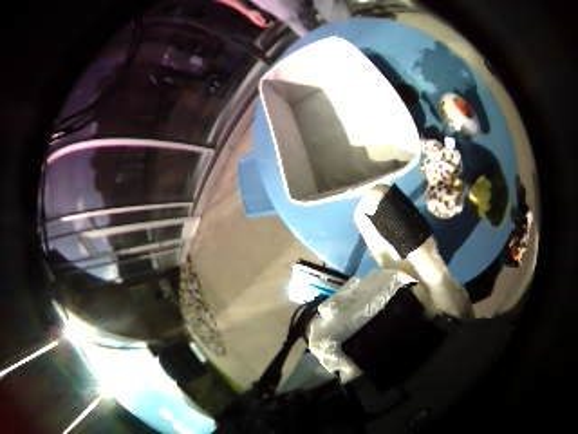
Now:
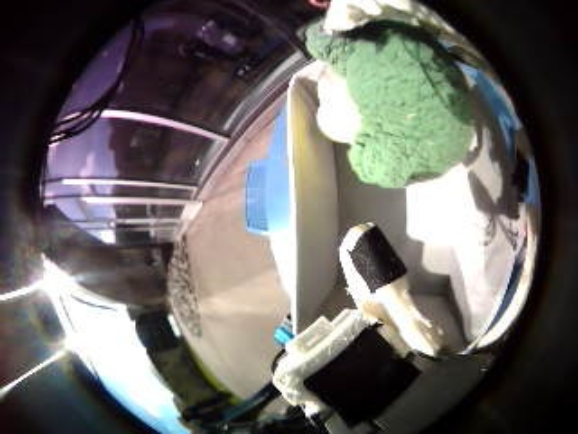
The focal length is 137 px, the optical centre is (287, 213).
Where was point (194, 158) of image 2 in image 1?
[184, 174]
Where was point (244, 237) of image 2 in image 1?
[246, 234]
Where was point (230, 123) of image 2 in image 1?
[212, 136]
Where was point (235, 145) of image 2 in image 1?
[221, 154]
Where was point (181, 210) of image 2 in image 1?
[181, 229]
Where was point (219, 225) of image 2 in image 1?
[220, 232]
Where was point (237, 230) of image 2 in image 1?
[238, 230]
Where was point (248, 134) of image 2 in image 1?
[231, 141]
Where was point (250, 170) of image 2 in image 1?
[240, 167]
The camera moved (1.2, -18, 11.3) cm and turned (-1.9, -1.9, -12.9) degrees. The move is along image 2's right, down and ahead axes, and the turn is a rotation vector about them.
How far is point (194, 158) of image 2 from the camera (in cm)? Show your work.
In image 1: (184, 174)
Lens distortion: too large to triangulate
Depth ~ 164.9 cm
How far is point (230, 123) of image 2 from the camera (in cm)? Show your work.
In image 1: (212, 136)
Lens distortion: too large to triangulate
Depth ~ 139.8 cm
